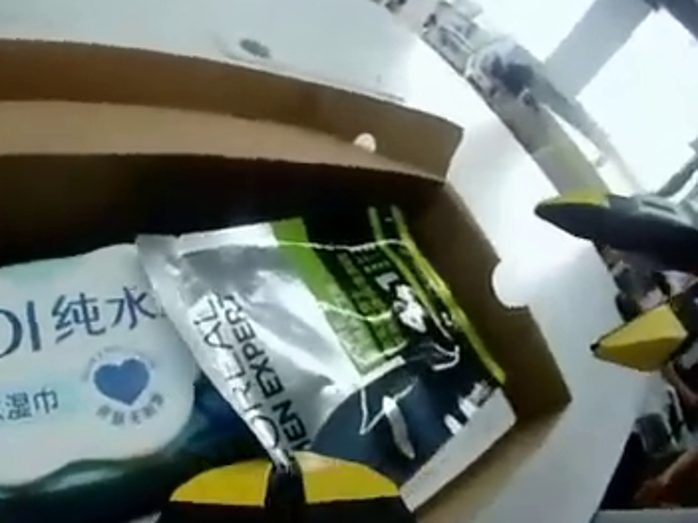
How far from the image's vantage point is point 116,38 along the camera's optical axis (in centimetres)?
30.9

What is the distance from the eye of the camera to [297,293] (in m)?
0.15

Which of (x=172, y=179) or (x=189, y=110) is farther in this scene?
(x=189, y=110)

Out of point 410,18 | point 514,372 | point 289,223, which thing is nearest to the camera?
point 289,223

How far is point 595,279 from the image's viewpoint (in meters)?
0.68

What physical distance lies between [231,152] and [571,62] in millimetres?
5361

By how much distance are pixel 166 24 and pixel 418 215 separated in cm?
33.8

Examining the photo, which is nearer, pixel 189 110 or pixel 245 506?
pixel 245 506

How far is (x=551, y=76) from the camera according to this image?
432.3 cm

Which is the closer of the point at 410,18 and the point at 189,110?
the point at 189,110

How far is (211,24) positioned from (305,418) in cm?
46.0

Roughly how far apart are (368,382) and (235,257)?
6.7 cm

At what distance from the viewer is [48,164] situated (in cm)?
10.7

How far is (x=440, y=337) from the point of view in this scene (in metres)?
0.20

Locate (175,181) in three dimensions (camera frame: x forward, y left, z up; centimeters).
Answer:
(14.6, 6.3, 3.0)

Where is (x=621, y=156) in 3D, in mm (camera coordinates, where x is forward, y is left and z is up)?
(3954, -3136, 1177)

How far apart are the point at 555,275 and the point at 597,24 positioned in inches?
201.58

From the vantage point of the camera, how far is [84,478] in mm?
86

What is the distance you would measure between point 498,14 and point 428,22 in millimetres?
1332

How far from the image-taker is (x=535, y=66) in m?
4.07

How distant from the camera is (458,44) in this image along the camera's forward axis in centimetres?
384.2

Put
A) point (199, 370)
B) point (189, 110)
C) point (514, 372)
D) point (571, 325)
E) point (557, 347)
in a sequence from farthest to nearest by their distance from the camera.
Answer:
point (571, 325)
point (557, 347)
point (189, 110)
point (514, 372)
point (199, 370)

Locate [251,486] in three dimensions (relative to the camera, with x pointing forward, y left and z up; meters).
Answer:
(0.089, 0.022, -0.054)
